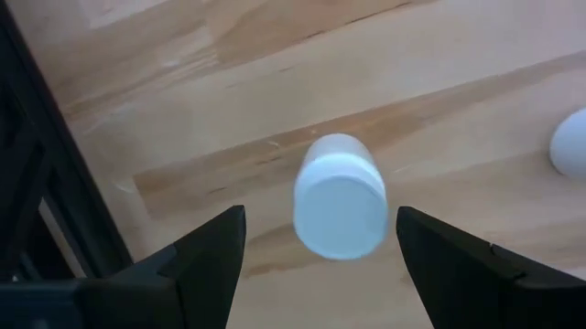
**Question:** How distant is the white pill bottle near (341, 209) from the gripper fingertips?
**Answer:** around 0.3 inches

